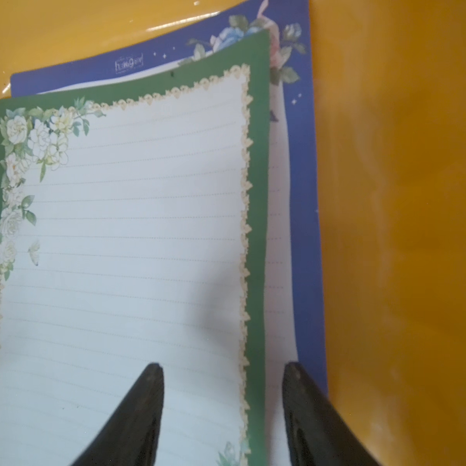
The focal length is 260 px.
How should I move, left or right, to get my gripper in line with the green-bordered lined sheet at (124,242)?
Left
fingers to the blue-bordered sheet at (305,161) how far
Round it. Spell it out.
Eight centimetres
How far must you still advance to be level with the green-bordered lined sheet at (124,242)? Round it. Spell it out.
Five centimetres
